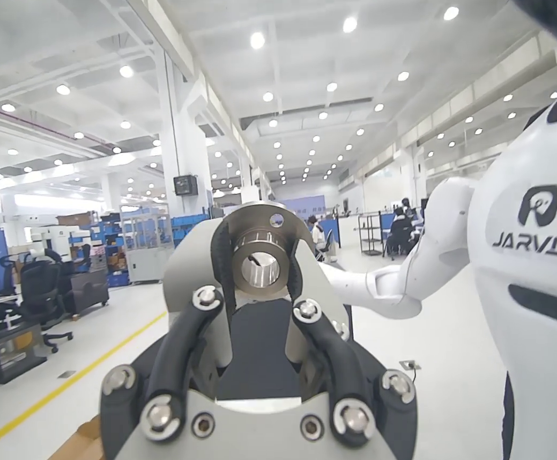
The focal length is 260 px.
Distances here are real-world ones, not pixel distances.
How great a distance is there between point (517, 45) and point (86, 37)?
23.659ft

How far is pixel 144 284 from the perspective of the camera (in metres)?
5.94

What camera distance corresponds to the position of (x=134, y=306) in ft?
13.41

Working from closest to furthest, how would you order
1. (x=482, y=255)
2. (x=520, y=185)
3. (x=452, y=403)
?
(x=520, y=185), (x=482, y=255), (x=452, y=403)

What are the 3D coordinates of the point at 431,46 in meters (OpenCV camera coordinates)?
(2.745, -3.295, 4.796)

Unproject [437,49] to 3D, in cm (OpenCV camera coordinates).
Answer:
(292.3, -330.9, 490.1)

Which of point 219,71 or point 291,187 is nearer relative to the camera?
point 219,71

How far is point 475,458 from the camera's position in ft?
3.63

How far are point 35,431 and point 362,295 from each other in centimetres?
226.5

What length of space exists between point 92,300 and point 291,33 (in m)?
5.35

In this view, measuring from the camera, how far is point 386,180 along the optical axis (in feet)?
25.31

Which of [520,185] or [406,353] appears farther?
[406,353]

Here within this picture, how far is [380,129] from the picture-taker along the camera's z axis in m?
7.94

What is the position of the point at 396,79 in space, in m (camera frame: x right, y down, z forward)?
(2.495, -3.165, 5.683)

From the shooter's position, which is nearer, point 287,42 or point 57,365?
point 57,365

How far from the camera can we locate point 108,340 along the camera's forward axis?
276.1 cm

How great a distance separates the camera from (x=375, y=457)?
53 mm

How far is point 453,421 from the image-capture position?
1.35 m

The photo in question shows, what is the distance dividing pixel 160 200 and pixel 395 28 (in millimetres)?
6702

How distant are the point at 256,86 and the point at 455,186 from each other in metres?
5.69

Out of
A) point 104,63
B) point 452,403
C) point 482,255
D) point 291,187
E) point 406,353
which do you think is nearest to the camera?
point 482,255

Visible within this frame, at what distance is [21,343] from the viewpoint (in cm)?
215.0

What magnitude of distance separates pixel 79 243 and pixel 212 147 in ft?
12.98
